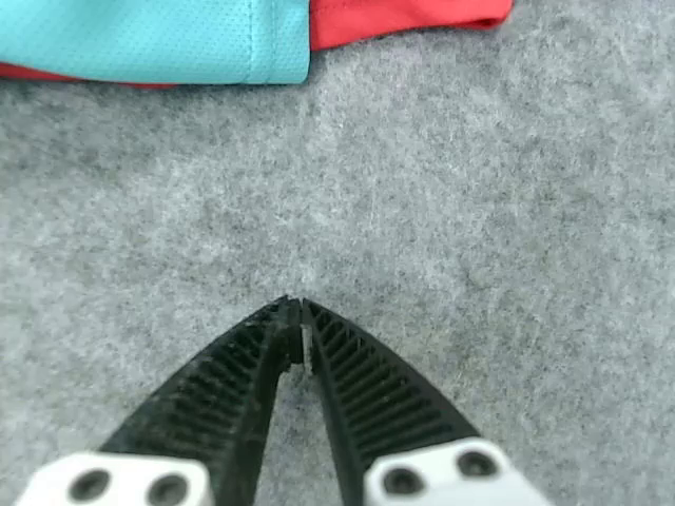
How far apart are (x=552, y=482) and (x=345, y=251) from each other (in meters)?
0.100

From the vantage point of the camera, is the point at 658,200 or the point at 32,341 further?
the point at 658,200

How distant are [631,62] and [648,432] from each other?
12.5 centimetres

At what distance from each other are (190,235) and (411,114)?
0.247ft

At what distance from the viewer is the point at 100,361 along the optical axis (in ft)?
0.421

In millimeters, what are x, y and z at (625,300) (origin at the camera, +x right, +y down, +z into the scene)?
(98, 18, 161)

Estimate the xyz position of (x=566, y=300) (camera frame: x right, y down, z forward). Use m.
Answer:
(0.076, 0.018, 0.156)

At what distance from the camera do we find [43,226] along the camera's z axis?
12.7cm

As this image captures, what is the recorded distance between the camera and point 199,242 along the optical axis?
13.4 centimetres

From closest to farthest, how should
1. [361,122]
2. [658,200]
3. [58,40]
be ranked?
[58,40] < [361,122] < [658,200]

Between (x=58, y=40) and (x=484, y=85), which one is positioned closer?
(x=58, y=40)

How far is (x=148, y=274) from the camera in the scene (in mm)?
131

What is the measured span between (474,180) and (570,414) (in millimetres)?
82

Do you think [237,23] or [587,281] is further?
[587,281]

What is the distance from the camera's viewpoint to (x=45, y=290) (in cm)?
12.6

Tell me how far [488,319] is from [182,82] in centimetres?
11.4

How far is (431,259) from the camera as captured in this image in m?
0.147

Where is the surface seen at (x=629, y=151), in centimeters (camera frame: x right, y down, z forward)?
(10.0, -3.2, 16.3)

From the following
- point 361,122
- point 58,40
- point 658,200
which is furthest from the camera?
point 658,200

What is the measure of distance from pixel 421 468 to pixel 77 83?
126 millimetres

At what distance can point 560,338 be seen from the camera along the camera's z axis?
15.6cm

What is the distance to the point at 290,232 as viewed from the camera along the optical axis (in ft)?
0.456

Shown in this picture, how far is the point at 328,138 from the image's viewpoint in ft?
0.465
